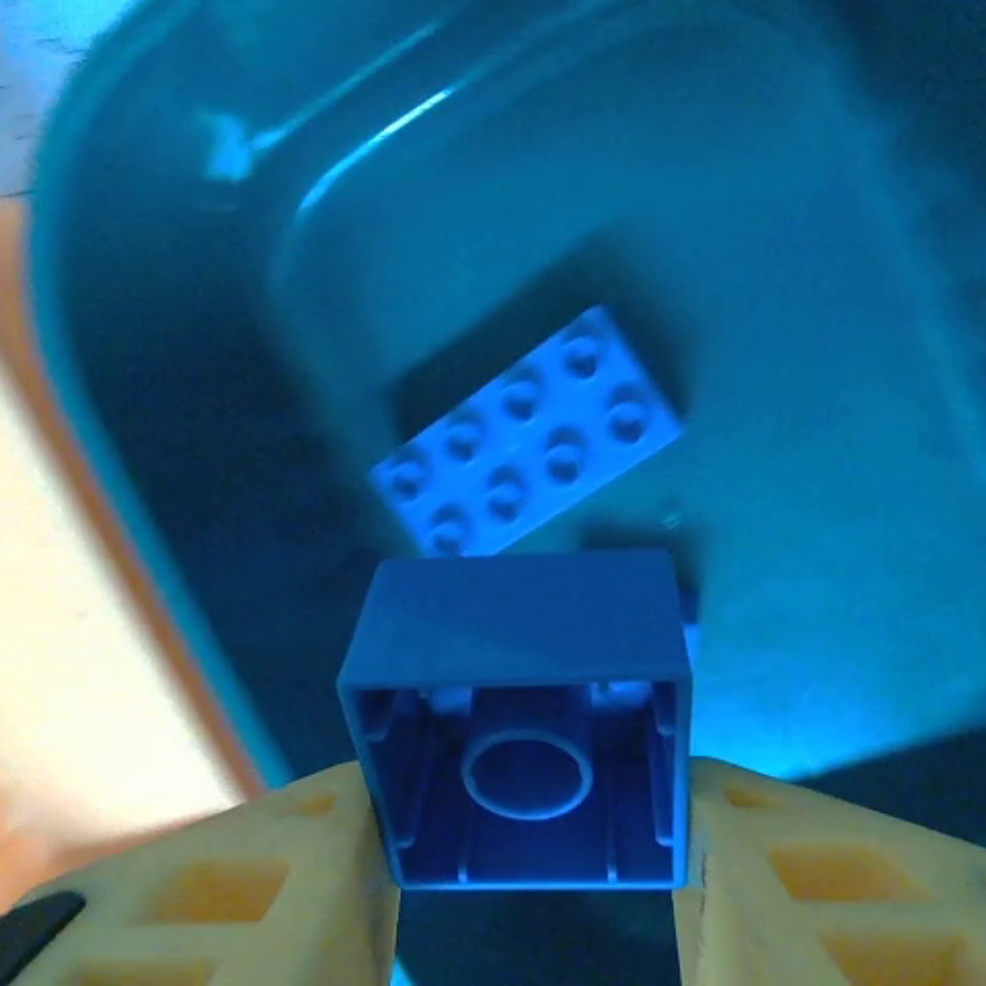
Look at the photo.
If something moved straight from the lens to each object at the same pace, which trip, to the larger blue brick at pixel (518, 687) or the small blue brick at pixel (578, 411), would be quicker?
the larger blue brick
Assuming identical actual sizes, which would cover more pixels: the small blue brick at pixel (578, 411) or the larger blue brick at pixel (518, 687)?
the larger blue brick
